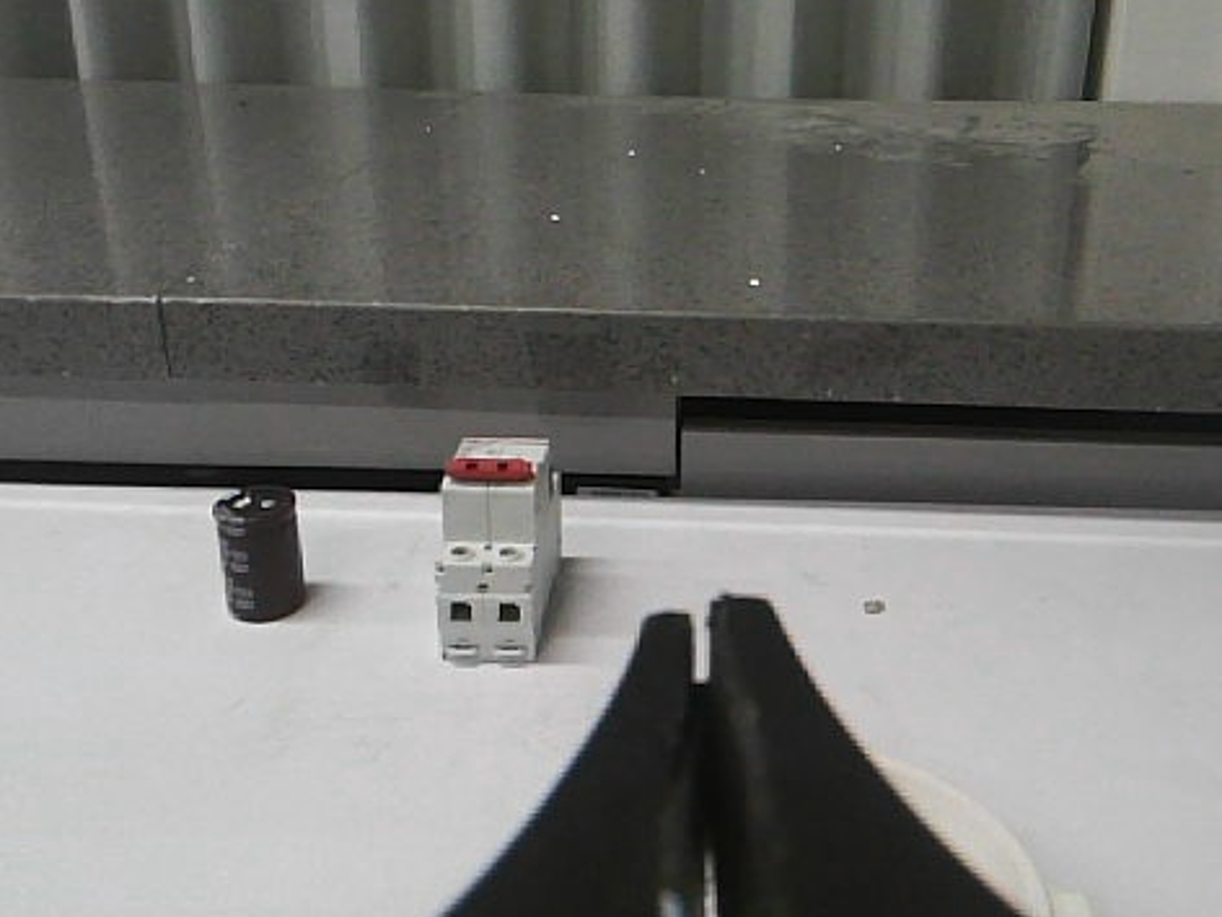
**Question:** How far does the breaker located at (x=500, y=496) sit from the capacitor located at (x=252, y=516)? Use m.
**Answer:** 0.098

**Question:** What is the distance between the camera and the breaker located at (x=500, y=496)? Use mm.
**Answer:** 466

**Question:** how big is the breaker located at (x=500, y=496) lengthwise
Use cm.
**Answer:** 8.3

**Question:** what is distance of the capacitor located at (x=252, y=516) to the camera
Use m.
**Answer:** 0.483

